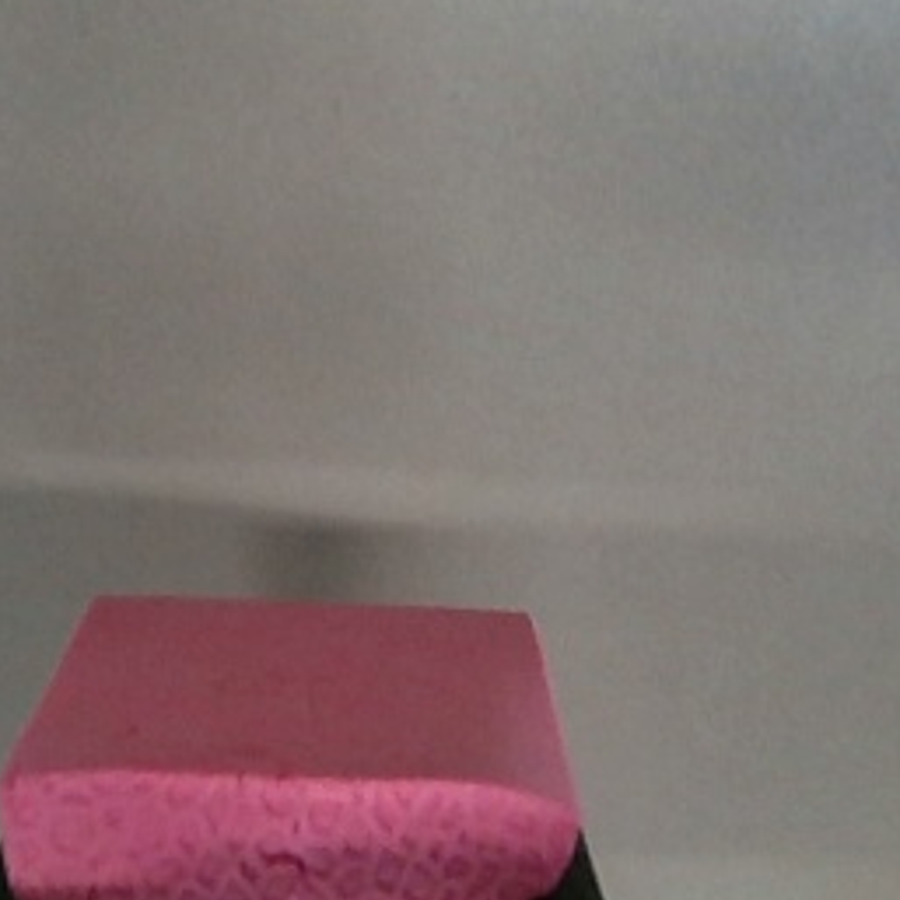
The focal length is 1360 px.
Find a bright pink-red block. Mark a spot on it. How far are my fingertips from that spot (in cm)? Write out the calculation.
Where the fingertips would meet: pixel (297, 849), depth ≈ 16.4 cm
Bright pink-red block: pixel (288, 821), depth ≈ 13.0 cm
Ahead = object depth − fingertip depth = 13.0 − 16.4 = -3.4 cm
Right of the fingertips ≈ 0.1 cm
Down from the fingertips ≈ -1.5 cm
Total distance = √(ahead² + right² + down²) = √((-3.4)² + 0.1² + (-1.5)²) = 3.7 cm
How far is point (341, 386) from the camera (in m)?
0.213
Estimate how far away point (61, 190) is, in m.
0.203
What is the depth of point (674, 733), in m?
0.233
